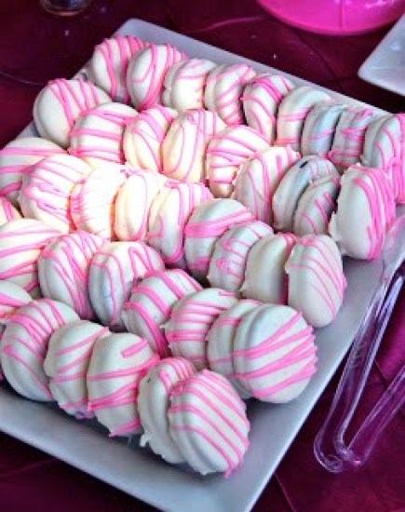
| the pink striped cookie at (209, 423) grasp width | 49 millimeters |
